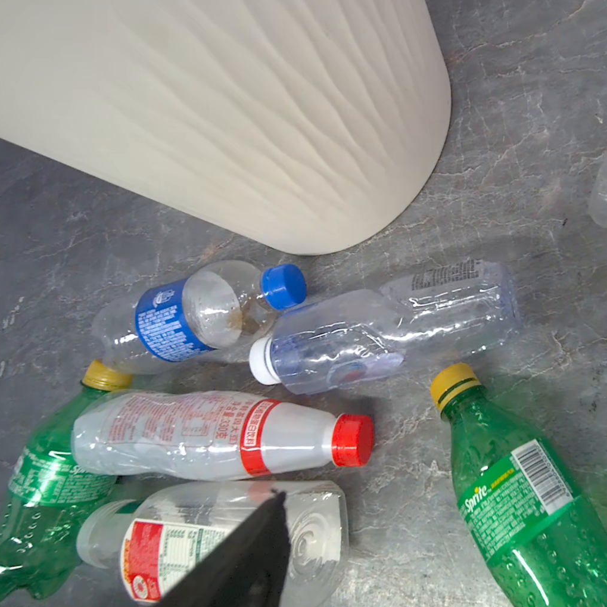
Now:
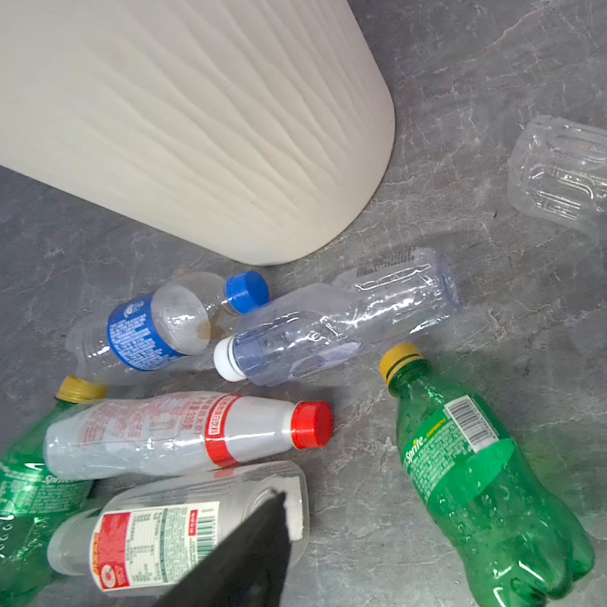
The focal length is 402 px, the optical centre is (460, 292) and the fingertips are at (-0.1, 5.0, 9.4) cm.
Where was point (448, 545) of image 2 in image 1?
[496, 586]
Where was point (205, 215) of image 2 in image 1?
[245, 208]
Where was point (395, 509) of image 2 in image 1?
[439, 539]
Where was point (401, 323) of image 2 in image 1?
[459, 343]
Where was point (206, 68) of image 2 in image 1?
[259, 47]
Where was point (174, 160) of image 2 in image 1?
[215, 151]
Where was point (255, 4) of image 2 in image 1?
out of view
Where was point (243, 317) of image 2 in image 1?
[279, 315]
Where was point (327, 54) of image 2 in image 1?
[392, 27]
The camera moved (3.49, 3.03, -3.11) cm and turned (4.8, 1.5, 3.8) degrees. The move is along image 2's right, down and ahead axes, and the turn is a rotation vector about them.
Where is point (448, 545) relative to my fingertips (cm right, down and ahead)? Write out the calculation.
Match in image 1: (496, 586)
Lens distortion: small
Corrected for the turn = (496, 586) rotated by (-4.8, -1.5, -3.8) degrees = (509, 637)
Parallax in y = 637 - 545 = 92 px
Pixels from centre = 637 - 292 = 345 px
Depth = (focal length × move down - pixels from centre × move ahead) / parallax = (402 × 3.03 - 345 × (-3.11)) / 92 = (1218.06 - (-1072.95)) / 92 = 2291.01 / 92 = 24.9 cm
Right of the camera ≈ -0.8 cm
Down from the camera ≈ 14.7 cm
From the fingertips = (right, down, depth) - fingertips = (-0.8, 14.7, 24.9) - (-0.1, 5.0, 9.4) = (-0.7, 9.7, 15.5) cm
Between the fingers? no
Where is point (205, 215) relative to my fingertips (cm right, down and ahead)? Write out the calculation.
Match in image 1: (245, 208)
Lens distortion: small
Corrected for the turn = (245, 208) rotated by (-4.8, -1.5, -3.8) degrees = (230, 256)
Parallax in y = 256 - 215 = 41 px
Pixels from centre = 256 - 292 = -36 px
Depth = (focal length × move down - pixels from centre × move ahead) / parallax = (402 × 3.03 - (-36) × (-3.11)) / 41 = (1218.06 - 111.96) / 41 = 1106.1 / 41 = 27.0 cm
Right of the camera ≈ -17.1 cm
Down from the camera ≈ -4.8 cm
From the fingertips = (right, down, depth) - fingertips = (-17.1, -4.8, 27.0) - (-0.1, 5.0, 9.4) = (-17.0, -9.8, 17.6) cm
Between the fingers? no
